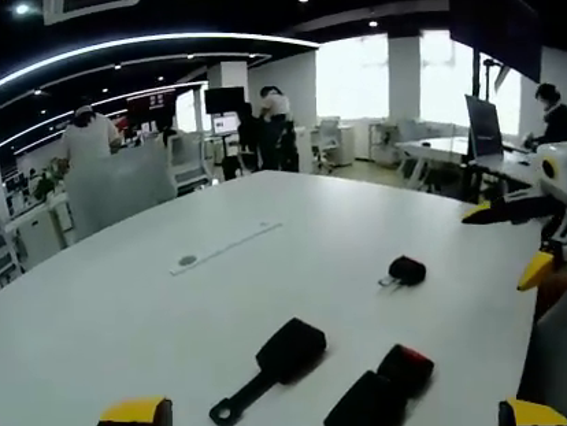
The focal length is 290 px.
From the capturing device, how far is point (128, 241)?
69.7 centimetres

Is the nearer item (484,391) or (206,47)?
(484,391)

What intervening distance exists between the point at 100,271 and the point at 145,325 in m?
0.28

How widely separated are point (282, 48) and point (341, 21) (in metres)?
1.74

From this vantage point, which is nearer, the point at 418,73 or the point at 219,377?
the point at 219,377

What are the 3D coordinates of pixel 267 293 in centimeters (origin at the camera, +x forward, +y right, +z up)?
(42.4, -2.5, -12.0)

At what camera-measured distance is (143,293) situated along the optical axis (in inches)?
18.18

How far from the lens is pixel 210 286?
460 mm

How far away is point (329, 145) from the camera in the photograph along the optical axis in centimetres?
457.1

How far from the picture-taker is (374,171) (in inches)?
159.05

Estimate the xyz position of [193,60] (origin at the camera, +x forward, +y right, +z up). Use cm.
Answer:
(573.3, -212.6, 347.9)

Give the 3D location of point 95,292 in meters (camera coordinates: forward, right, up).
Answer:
(0.482, -0.388, -0.137)

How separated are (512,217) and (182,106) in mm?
7062

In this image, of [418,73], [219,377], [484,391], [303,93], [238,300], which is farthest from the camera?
[303,93]

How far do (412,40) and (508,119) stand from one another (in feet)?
6.74

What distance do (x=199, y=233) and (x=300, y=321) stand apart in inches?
16.80

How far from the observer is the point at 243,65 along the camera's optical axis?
6.04 metres

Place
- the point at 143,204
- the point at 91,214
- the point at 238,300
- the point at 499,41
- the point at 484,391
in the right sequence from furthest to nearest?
the point at 143,204
the point at 91,214
the point at 499,41
the point at 238,300
the point at 484,391

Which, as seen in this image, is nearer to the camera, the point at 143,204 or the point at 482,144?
the point at 482,144

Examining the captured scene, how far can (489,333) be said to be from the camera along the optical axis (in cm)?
27.5

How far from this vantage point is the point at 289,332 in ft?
1.00

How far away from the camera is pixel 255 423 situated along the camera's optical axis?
0.733 feet

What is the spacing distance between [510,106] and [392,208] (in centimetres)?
418.6
